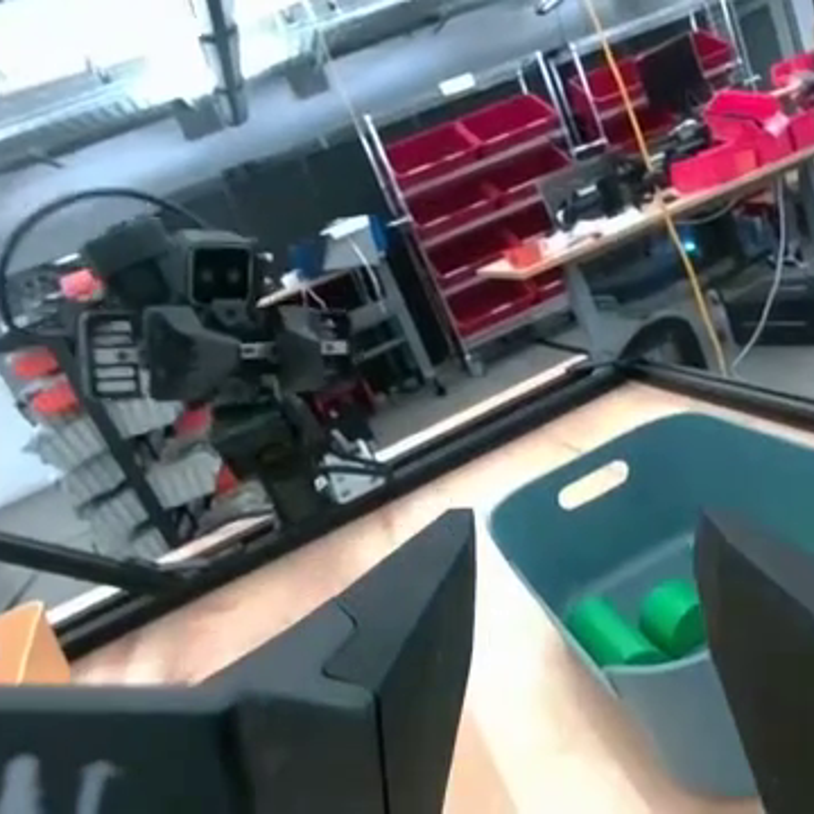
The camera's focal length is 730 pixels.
Give the along-axis distance from the fingertip plane to the small green cylinder seen at [672, 618]. Use centimetres. Answer: 20
In this wrist-cam shot, is the small green cylinder seen at [672, 618] on the left or the right side of the fingers? Answer: right
In the wrist camera, up or down from the end effector centerline, how far is the small green cylinder seen at [672, 618] in centimetres? Answer: down by 16
